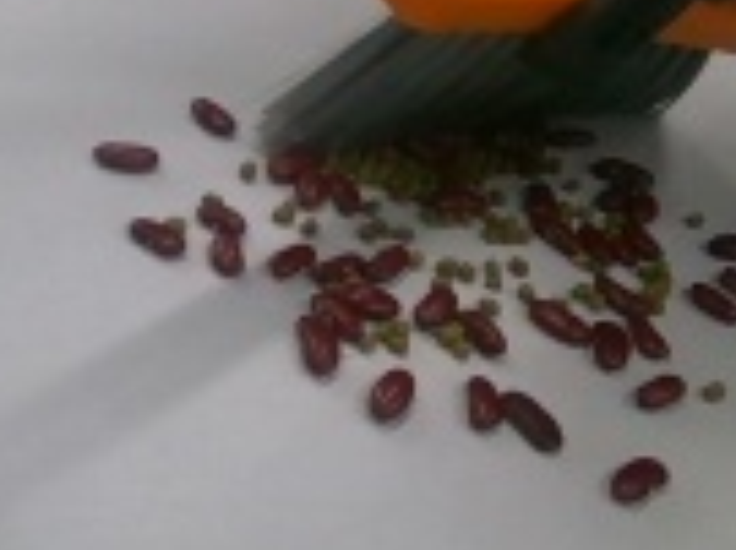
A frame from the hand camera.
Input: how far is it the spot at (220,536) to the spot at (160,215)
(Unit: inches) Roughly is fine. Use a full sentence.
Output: The straight-line distance between the spot at (220,536) and the spot at (160,215) is 4 inches.
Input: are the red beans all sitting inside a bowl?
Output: no, they're loose on the surface
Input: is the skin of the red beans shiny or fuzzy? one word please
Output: shiny
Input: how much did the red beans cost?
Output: can't tell from the photo
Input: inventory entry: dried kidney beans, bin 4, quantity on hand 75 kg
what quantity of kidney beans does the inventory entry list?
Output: the entry lists 75 kg of kidney beans.
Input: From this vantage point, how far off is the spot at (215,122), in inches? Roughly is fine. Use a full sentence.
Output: The spot at (215,122) sits 13 inches from the camera.
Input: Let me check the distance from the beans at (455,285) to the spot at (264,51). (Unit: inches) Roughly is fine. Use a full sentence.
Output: The estimated distance from the spot at (264,51) to the beans at (455,285) is 5 inches.
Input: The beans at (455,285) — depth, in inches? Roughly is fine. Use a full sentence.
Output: The depth of the beans at (455,285) is 12 inches.
